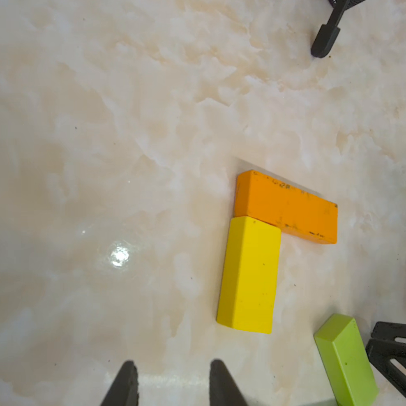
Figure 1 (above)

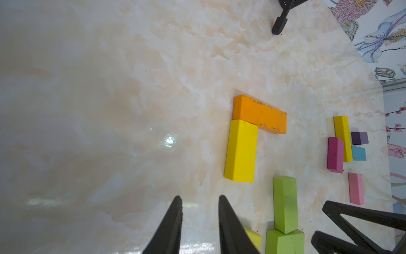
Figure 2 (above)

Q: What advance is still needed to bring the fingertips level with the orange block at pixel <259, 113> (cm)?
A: 9.6
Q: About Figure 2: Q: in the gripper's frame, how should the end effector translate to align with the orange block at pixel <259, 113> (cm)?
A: right 7.0 and up 2.2
